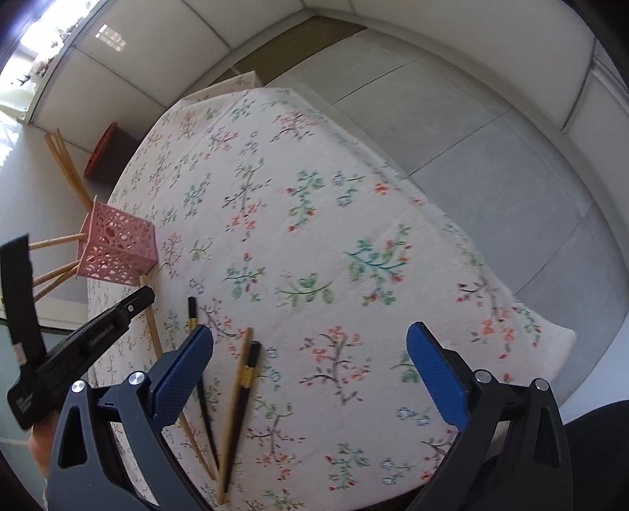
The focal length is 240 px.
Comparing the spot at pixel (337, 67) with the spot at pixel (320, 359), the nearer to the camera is the spot at pixel (320, 359).
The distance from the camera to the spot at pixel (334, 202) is 18 cm.
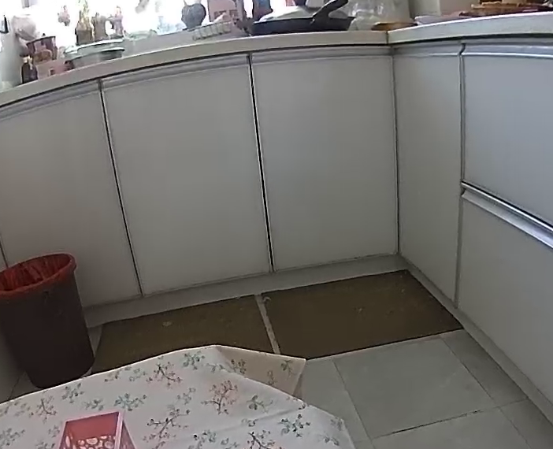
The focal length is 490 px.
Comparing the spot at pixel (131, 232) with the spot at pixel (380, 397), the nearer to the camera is the spot at pixel (380, 397).
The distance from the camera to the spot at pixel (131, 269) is 139 cm.
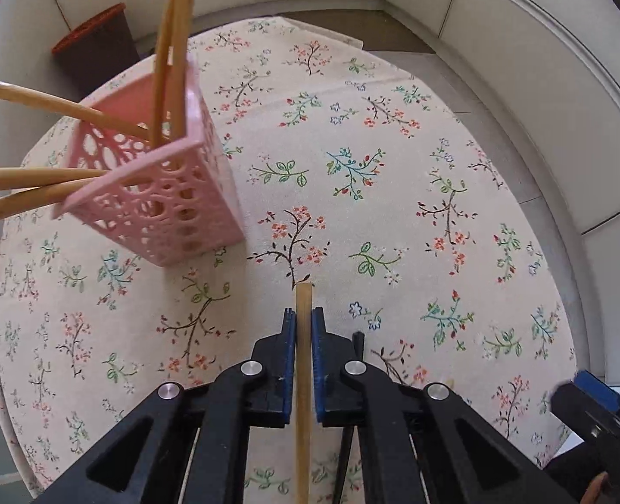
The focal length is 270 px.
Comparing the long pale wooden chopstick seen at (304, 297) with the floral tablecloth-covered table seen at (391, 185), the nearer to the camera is the long pale wooden chopstick.
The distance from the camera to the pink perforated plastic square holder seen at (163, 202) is 11 cm.
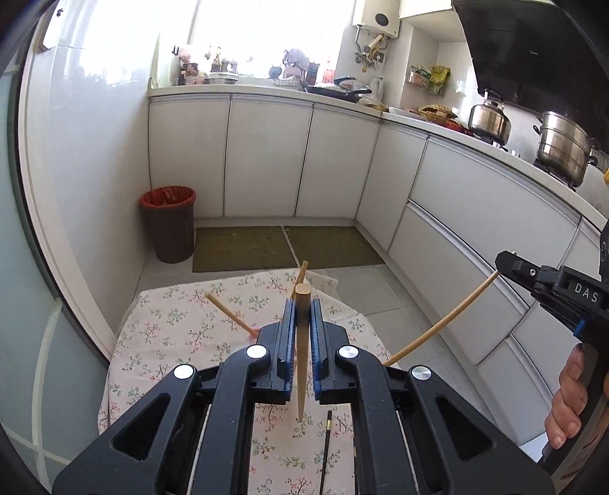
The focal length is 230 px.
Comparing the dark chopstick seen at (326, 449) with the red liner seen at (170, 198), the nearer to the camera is the dark chopstick.
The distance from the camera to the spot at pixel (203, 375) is 7 cm.
